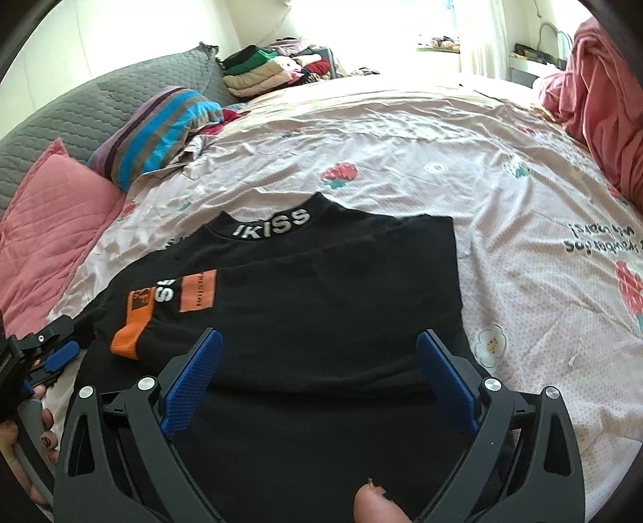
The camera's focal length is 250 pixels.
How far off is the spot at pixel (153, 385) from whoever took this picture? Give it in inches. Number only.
2.5
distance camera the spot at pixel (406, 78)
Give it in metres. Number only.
0.990
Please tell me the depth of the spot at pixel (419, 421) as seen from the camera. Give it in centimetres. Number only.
11.6
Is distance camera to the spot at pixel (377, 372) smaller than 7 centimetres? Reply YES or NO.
NO
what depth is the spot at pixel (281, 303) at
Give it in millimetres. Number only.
205
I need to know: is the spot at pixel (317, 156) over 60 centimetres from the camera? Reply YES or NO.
NO
